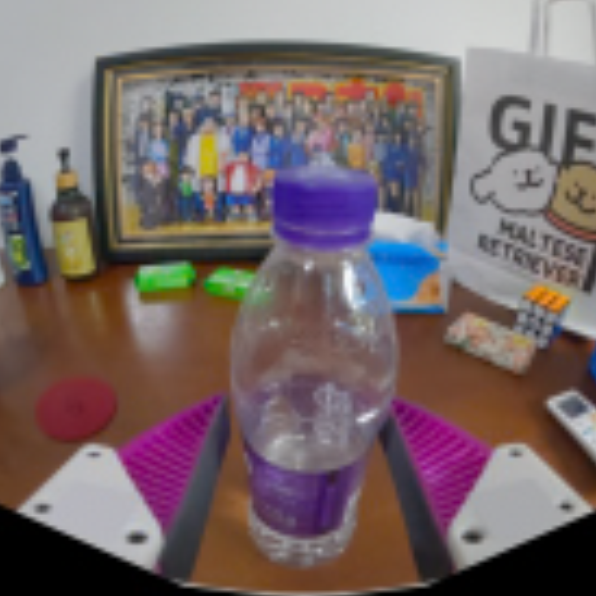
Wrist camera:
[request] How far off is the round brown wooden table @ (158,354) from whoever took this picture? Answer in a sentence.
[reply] The distance between the lens and the round brown wooden table @ (158,354) is 397 mm.
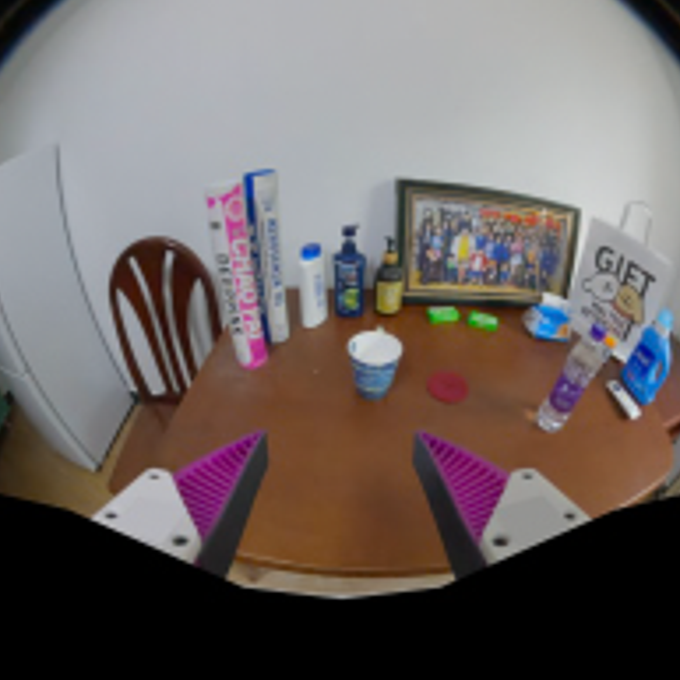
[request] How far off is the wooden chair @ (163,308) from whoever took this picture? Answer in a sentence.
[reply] The distance between the lens and the wooden chair @ (163,308) is 834 mm.
